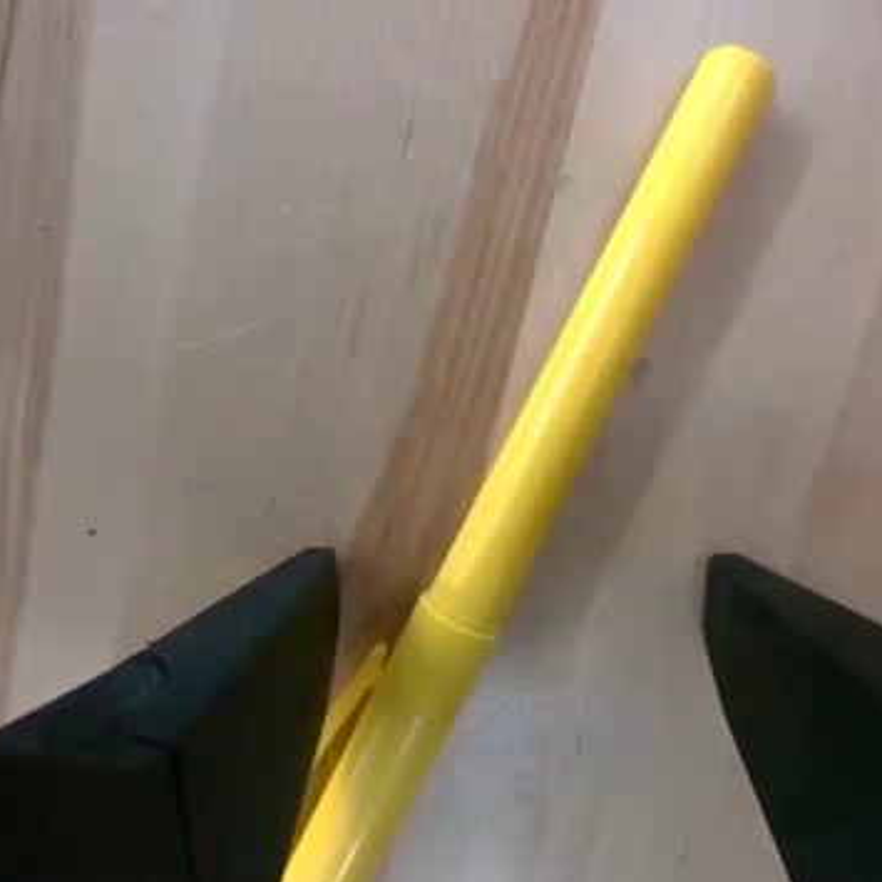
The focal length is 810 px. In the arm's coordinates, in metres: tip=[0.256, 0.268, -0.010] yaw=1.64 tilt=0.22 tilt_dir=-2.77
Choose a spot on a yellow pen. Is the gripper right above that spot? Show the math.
Yellow pen: pixel (530, 485)
Spot straight below the gripper: (534, 594)
Gap right in the picture ≈ -0.001 m
Gap up in the picture ≈ 0.018 m
Picture right, in the arm's axes = (cos(yaw), sin(yaw)) = (cos(1.64), sin(1.64)) = (-0.069, 0.998)
Picture up, in the arm's axes = (-sin(yaw), cos(yaw)) = (-0.998, -0.069)
Move = gap right · picture right + gap up · picture up = -0.001 · (-0.069, 0.998) + 0.018 · (-0.998, -0.069) = (-0.018, -0.002) m
Target = tip + move = (0.256, 0.268) + (-0.018, -0.002) = (0.238, 0.266) m
Length of the move = √((-0.018)² + (-0.002)²) = 0.018 m
Lined up (within 0.02 m)? 0.018 < 0.02, so yes
